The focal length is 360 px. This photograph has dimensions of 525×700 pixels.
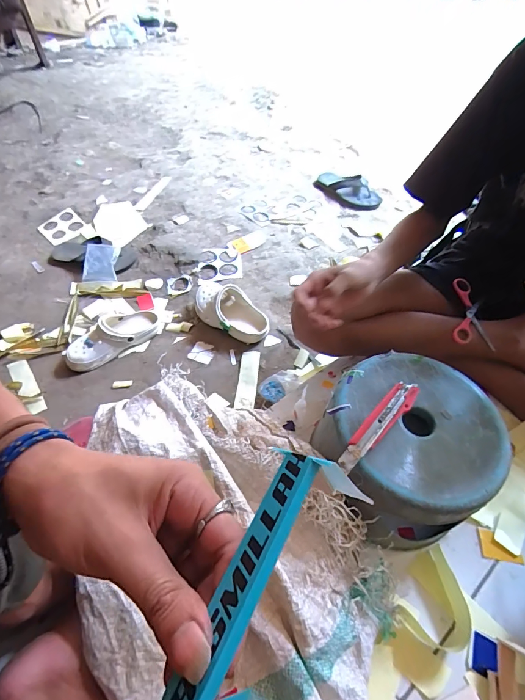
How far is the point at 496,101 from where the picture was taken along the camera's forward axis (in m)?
0.548

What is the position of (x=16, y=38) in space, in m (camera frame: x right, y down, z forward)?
(-1.148, -1.452, 1.659)

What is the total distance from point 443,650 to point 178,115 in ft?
6.519

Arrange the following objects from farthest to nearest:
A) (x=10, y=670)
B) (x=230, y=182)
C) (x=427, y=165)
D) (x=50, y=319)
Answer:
(x=230, y=182) → (x=50, y=319) → (x=427, y=165) → (x=10, y=670)

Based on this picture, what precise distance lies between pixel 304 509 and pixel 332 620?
11.5 centimetres

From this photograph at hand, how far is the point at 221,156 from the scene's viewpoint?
56.40 inches

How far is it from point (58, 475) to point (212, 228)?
109.4cm

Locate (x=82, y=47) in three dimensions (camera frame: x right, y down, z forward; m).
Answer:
(-0.957, -1.601, 1.889)

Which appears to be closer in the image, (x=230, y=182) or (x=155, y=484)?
(x=155, y=484)

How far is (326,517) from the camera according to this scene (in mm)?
425

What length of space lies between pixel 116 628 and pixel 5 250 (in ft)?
3.793

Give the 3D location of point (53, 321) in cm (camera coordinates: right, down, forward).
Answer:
(-58.3, -7.9, 99.3)

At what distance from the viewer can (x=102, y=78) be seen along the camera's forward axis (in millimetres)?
1817

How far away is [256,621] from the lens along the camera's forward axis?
1.258 feet

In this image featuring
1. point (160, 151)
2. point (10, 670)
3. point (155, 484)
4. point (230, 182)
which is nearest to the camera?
point (155, 484)

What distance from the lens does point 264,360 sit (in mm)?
858

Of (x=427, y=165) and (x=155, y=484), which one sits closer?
(x=155, y=484)

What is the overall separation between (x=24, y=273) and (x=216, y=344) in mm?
663

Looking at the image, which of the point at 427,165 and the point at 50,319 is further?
the point at 50,319

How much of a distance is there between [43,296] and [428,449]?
3.549ft

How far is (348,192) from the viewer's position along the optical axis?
4.079 feet

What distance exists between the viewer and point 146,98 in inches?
65.21

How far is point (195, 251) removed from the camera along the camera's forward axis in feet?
3.608
